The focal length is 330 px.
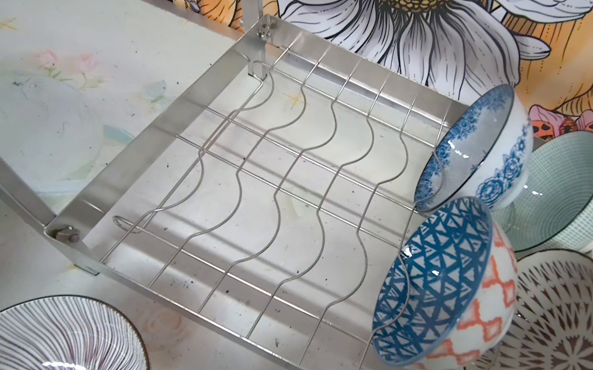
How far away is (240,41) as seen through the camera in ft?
1.153

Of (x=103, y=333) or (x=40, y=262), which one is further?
(x=40, y=262)

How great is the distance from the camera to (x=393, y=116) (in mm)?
380

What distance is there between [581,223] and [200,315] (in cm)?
29.3

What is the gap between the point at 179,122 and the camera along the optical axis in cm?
31.2

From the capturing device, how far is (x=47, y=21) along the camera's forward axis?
0.462 m

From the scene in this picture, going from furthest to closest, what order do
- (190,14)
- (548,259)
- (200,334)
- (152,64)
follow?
(190,14)
(152,64)
(200,334)
(548,259)

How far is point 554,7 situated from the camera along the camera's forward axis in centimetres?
30.5

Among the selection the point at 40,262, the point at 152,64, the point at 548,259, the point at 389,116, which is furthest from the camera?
the point at 152,64

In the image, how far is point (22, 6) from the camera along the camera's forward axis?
474 millimetres

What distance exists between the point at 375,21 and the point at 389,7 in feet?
0.076

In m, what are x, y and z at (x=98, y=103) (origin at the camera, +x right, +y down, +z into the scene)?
(-0.199, -0.075, 0.393)

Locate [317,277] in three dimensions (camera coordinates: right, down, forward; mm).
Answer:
(20, 79, 286)

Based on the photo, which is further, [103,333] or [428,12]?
[428,12]

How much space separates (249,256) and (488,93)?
0.251m

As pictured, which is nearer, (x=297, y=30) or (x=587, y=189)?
(x=587, y=189)

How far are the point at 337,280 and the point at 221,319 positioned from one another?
100mm

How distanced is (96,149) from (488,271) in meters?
0.359

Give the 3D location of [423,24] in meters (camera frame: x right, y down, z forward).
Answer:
(0.148, -0.169, 0.378)

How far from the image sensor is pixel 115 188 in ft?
0.894

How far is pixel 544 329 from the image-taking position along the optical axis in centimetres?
21.2

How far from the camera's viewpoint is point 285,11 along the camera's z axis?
1.496 feet

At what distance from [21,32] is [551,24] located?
0.570m
